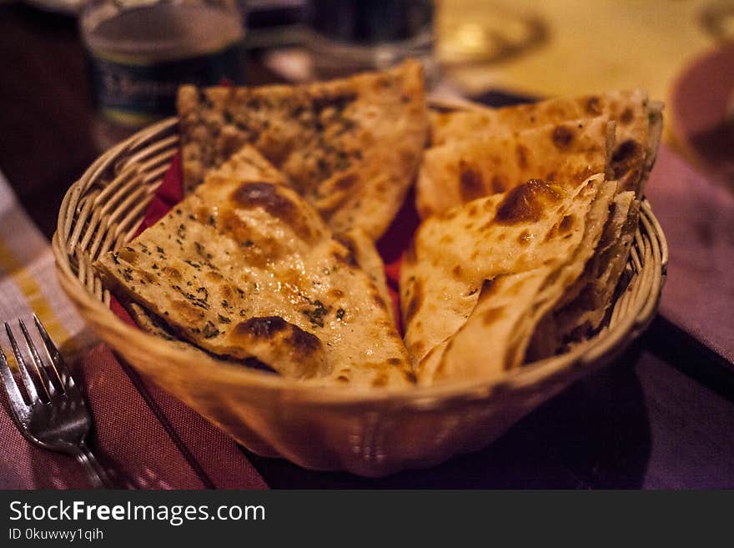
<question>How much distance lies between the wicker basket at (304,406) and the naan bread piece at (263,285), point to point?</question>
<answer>11.7cm.</answer>
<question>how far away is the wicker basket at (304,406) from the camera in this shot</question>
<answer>33.2cm.</answer>
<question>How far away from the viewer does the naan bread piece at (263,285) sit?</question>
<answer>44.0cm.</answer>
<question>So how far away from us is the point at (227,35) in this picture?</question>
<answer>56.5cm.</answer>
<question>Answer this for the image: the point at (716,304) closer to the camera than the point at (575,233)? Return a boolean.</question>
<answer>False</answer>
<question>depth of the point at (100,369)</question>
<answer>43.7cm.</answer>
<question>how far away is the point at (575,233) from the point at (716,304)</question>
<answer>13.1cm.</answer>
